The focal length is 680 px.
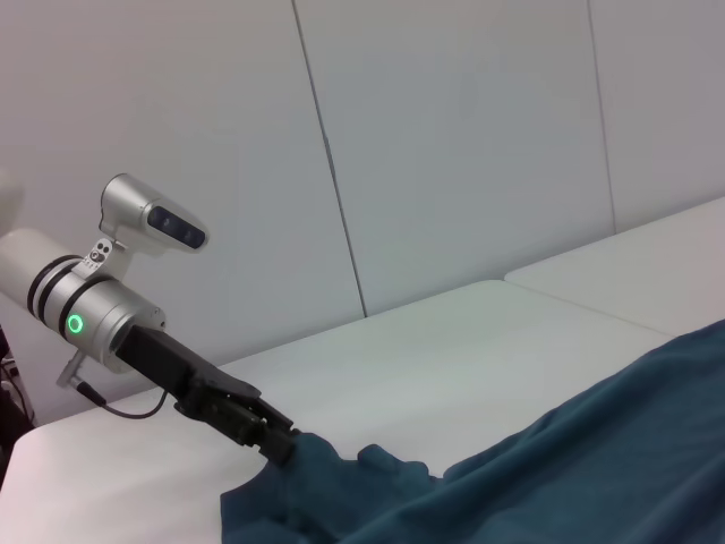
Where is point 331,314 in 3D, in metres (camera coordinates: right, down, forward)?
(-0.048, 0.050, 0.862)

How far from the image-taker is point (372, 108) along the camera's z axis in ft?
2.71

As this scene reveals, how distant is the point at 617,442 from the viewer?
0.47m

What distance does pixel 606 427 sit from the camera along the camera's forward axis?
19.29 inches

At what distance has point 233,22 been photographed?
0.76 metres

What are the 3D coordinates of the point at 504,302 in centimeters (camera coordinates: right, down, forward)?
(15.9, 3.2, 80.4)

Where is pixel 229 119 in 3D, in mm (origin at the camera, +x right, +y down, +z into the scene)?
(-157, -175, 776)

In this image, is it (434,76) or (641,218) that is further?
(641,218)

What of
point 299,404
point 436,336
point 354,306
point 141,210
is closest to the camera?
point 141,210

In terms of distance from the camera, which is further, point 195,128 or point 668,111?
point 668,111

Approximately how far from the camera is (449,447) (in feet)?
1.71

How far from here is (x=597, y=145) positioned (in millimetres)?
940

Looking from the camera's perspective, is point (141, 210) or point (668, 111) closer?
point (141, 210)

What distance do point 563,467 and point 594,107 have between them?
0.61 m

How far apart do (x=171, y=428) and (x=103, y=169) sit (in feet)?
0.95

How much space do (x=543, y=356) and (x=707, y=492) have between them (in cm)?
25.1

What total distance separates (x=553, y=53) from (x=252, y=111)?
39.7cm

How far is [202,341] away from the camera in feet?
2.68

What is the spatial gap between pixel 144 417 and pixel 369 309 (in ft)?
1.00

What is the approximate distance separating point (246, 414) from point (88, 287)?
156mm

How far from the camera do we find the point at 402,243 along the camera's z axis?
875 mm

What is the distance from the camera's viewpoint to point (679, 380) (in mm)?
530

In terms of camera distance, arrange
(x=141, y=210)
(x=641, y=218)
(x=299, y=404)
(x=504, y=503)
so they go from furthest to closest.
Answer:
1. (x=641, y=218)
2. (x=299, y=404)
3. (x=141, y=210)
4. (x=504, y=503)
